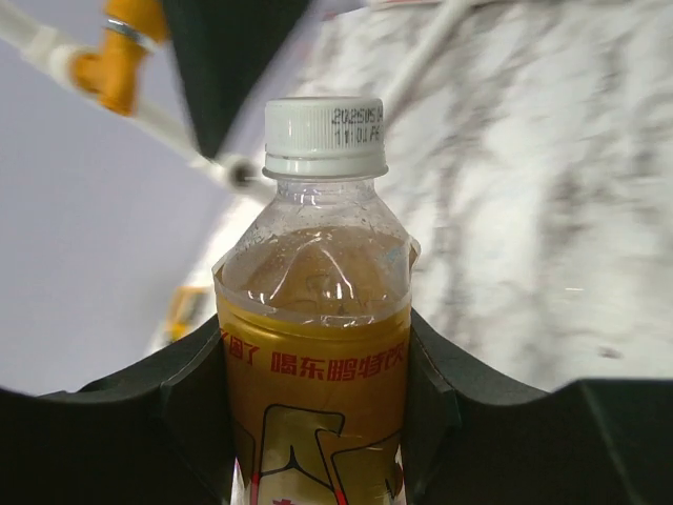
> What's the z-distance of the white cap located at (323, 134) from the camera?
approx. 91 mm
> What's the z-distance of the bottle located at (315, 347) from the camera?
approx. 90 mm
> What's the z-distance of the spot at pixel (120, 180) from the camera?
approx. 592 mm
> What's the z-distance of the spot at pixel (120, 104) from the camera?
approx. 263 mm
> What's the z-distance of the spot at pixel (35, 137) from the camera?
approx. 513 mm
> What's the z-distance of the spot at pixel (414, 136) from the camera?
approx. 499 mm
